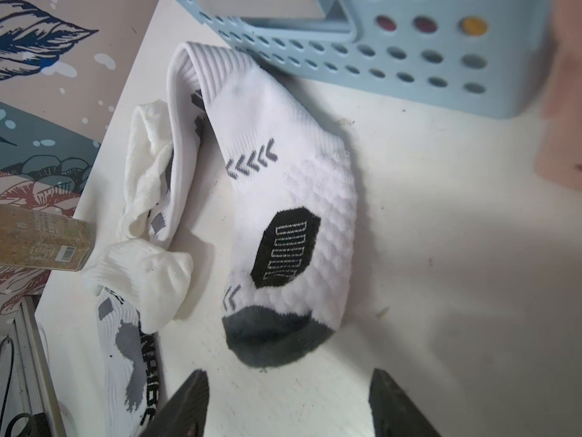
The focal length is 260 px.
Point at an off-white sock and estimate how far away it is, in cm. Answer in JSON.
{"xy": [286, 162], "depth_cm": 16.2}
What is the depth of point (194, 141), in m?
0.200
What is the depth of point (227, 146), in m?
0.181
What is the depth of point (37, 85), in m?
0.362
